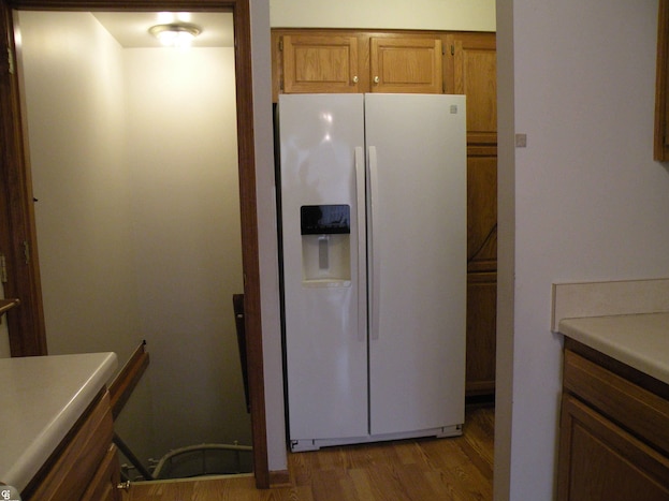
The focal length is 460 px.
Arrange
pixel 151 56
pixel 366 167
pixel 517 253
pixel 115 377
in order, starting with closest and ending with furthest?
pixel 517 253, pixel 366 167, pixel 115 377, pixel 151 56

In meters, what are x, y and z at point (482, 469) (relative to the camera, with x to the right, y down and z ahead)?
(0.70, 1.03, 2.18)

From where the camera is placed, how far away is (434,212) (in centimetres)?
232

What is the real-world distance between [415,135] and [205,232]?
1.83 m

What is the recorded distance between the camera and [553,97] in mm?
1346

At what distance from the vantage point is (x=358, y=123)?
7.30 feet

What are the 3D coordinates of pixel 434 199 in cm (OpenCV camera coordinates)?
(50, -26, 231)

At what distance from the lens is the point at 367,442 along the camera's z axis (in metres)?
2.43

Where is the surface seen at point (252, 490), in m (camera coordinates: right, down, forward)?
(-0.36, 1.06, 2.05)

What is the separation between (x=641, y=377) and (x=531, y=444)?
468 mm

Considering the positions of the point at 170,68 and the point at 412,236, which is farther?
the point at 170,68

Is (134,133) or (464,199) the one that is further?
(134,133)

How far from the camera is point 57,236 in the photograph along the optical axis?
7.16 ft

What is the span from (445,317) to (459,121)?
39.0 inches

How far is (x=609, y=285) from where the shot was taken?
1399 millimetres

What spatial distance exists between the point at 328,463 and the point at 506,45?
1.97 meters

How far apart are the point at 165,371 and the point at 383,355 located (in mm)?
1931

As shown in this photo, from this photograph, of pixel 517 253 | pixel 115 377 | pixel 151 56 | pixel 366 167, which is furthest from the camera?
pixel 151 56

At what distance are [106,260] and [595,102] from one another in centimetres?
259

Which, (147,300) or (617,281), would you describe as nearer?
(617,281)

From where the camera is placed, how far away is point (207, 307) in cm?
347

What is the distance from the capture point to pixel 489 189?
271cm

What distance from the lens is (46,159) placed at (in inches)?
82.8
